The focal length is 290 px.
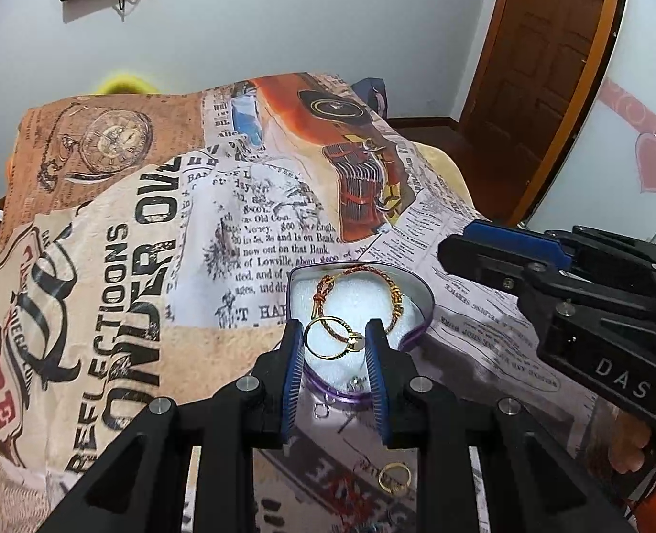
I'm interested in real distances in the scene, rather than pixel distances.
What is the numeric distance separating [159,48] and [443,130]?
6.122 ft

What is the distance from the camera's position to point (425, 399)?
0.236ft

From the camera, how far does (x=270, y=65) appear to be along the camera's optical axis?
1.082 metres

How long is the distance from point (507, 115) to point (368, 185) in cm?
177.5

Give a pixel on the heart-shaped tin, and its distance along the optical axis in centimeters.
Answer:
(424, 302), 18.9 centimeters

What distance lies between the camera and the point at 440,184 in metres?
0.374

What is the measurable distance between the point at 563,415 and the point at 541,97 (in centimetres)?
181.4

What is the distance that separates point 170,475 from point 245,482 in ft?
0.071

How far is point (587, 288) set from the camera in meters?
0.069

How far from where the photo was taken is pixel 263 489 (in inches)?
5.00

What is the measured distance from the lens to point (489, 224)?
0.131 m

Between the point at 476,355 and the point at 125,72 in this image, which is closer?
the point at 476,355

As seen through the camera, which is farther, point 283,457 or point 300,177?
point 300,177

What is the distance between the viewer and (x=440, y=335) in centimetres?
20.5

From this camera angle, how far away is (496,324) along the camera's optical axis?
208 mm

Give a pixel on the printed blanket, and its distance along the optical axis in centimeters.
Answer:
(110, 281), 19.2 centimeters

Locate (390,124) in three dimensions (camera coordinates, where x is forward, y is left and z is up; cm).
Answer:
(169.9, -39.7, 91.1)

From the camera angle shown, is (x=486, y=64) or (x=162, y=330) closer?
(x=162, y=330)

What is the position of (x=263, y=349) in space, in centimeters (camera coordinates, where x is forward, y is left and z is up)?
(19.5, 4.5, -5.8)
